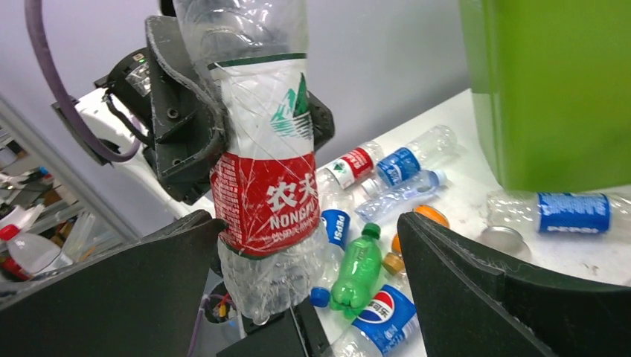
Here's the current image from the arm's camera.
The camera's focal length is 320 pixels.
1. depth from camera for the held bottle @ x=264, y=201
Around 13.4 cm
2. depth from camera for the point at x=535, y=81
Around 40.2 cm
3. depth from camera for the point at x=160, y=44
Around 17.8 cm
4. depth from camera for the point at x=610, y=179
Around 48.3 cm
5. depth from camera for the point at x=199, y=251
Around 12.8 cm
6. depth from camera for the point at x=312, y=217
Around 14.6 cm
7. Which would the camera see as farther away: the point at x=174, y=301 or the point at x=113, y=130?
The point at x=113, y=130
